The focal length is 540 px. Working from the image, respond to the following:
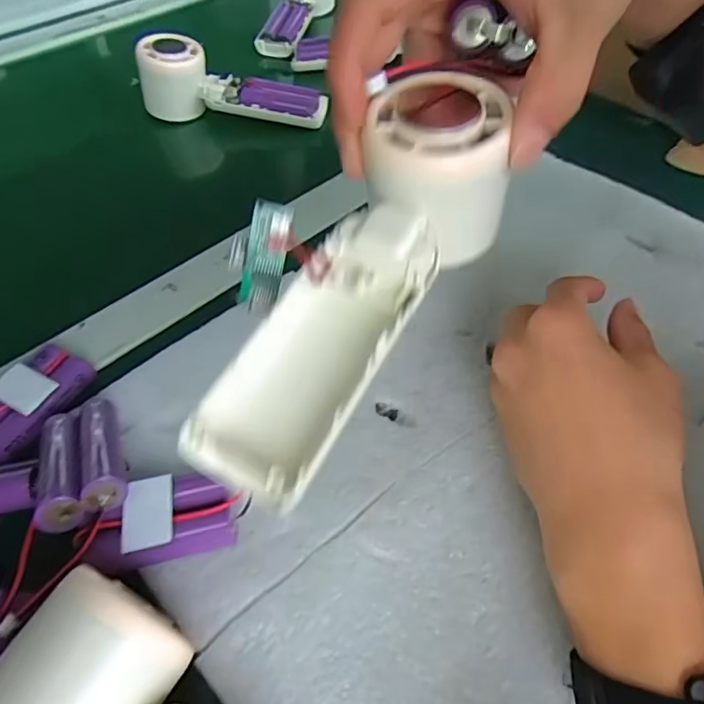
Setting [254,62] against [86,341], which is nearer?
[86,341]

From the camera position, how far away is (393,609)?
22.9 cm

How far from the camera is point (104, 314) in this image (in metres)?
0.34

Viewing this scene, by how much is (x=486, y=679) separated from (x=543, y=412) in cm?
10.7

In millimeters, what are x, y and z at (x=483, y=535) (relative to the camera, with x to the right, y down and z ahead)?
(59, 83, 248)

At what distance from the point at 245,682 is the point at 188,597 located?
1.67 inches

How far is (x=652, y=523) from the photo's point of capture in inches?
7.33

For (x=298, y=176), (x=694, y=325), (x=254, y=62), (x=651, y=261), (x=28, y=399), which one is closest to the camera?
(x=28, y=399)

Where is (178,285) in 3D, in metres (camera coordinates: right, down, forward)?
(-0.114, -0.044, 0.353)

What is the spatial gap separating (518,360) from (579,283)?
7.5 cm

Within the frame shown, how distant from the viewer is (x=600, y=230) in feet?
1.22

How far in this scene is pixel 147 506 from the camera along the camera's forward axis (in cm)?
23.6

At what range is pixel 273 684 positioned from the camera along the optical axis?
212mm

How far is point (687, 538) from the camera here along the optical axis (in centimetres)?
18.3

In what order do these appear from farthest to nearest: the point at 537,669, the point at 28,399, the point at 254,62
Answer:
the point at 254,62 > the point at 28,399 > the point at 537,669

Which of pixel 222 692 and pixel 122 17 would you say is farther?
pixel 122 17

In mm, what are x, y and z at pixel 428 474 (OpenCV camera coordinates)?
(37, 60, 266)

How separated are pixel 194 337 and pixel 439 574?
0.18 m

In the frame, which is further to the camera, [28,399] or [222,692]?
[28,399]

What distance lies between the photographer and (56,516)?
0.727ft

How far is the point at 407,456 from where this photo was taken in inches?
10.73

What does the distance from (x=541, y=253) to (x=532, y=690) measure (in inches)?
9.66

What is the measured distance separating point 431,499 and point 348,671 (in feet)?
0.26
